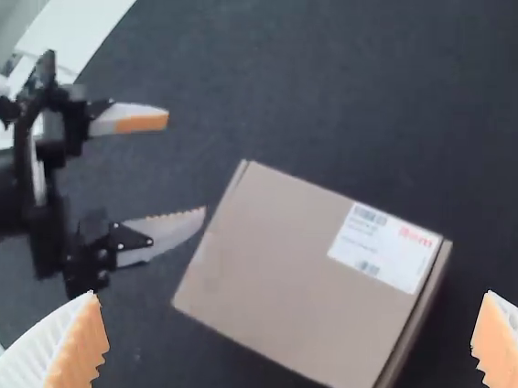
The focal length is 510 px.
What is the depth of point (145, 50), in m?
0.606
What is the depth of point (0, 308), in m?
0.553
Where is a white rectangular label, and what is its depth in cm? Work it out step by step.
Position in the image: (382, 246)
Edges: (371, 277), (396, 219)
Size in the image = sqrt((396 - 371)^2 + (277 - 219)^2) = 63 px
Actual size ≈ 4.5 cm
Depth = focal length * actual size / size in the image = 510 * 4.5 / 63 = 36.4 cm
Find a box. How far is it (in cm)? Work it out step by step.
Position in the image: (310, 276)
Edges: (274, 360), (351, 199)
Size in the image = sqrt((351 - 274)^2 + (360 - 199)^2) = 178 px
Actual size ≈ 12.7 cm
Depth = focal length * actual size / size in the image = 510 * 12.7 / 178 = 36.4 cm
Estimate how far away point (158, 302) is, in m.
0.488
